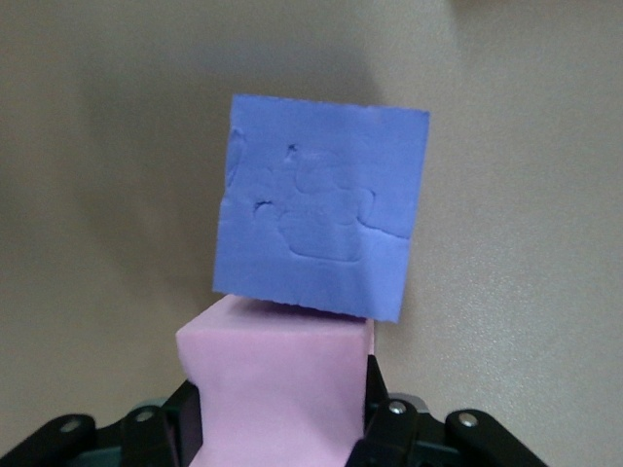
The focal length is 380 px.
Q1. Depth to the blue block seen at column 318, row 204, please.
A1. 4.2in or so.

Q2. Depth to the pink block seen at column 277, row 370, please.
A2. 4.6in or so.

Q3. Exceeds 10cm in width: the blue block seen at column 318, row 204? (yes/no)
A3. No

